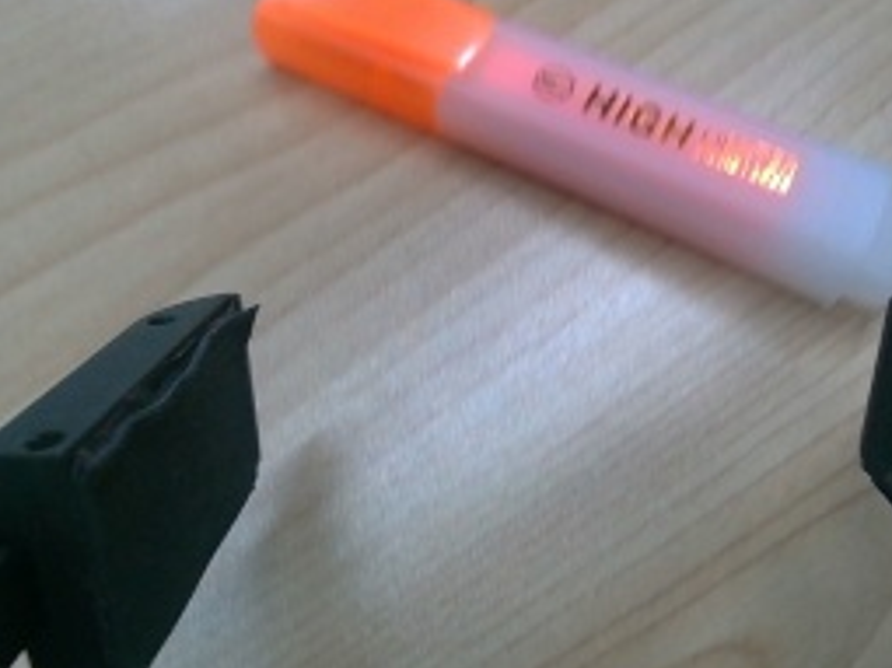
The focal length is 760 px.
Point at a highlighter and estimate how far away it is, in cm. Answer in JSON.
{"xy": [596, 124], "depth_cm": 12.5}
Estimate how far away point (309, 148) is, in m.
0.139
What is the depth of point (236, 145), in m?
0.138
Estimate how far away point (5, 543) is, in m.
0.064
